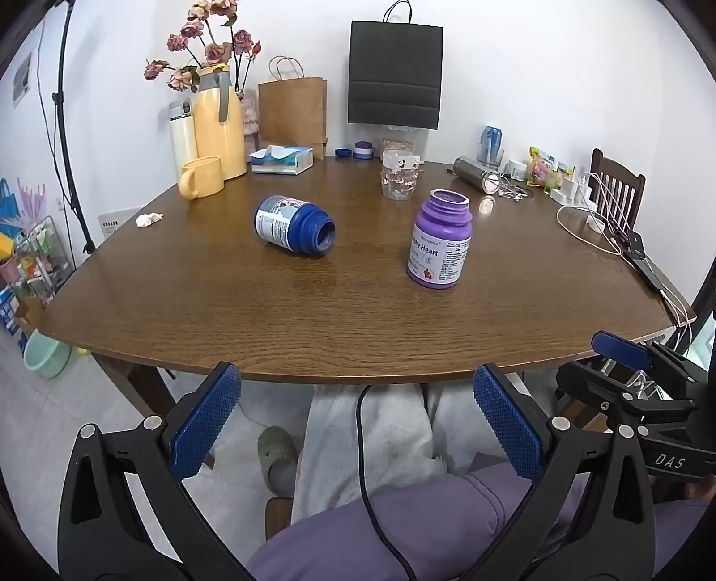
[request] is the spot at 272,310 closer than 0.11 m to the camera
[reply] no
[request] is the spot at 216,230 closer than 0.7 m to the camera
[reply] yes
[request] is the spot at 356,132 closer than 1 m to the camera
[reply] yes
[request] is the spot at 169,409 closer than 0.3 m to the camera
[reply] no
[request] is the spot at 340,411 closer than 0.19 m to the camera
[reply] no
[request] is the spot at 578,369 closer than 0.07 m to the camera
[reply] no
